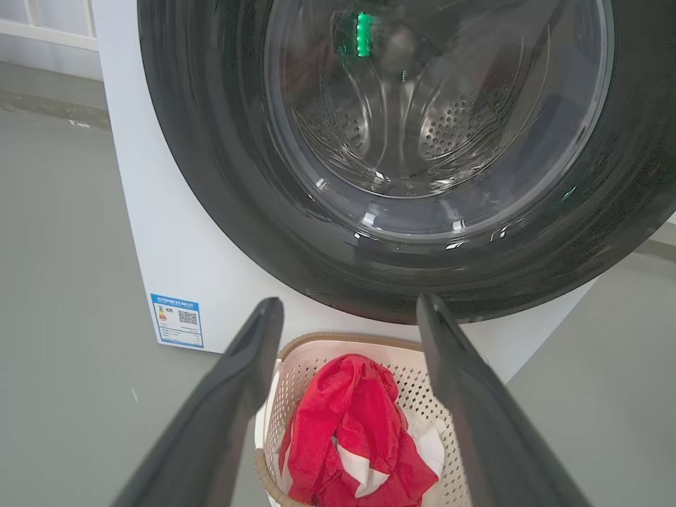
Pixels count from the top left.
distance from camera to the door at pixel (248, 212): 38.5cm
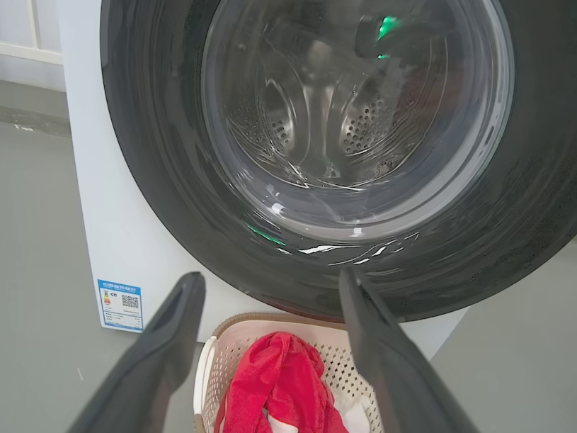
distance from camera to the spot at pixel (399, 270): 43.9cm
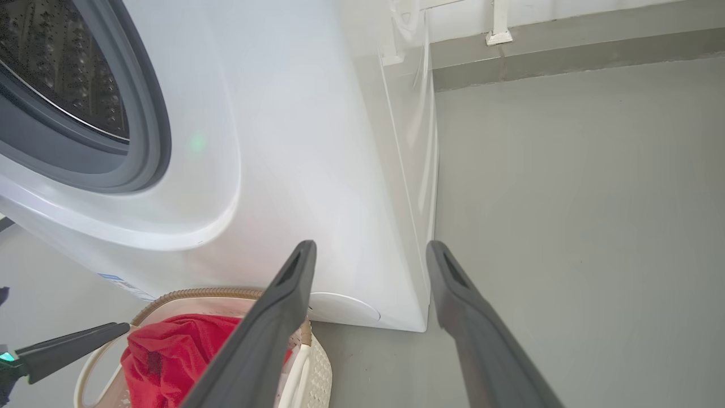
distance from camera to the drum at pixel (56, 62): 43.2cm
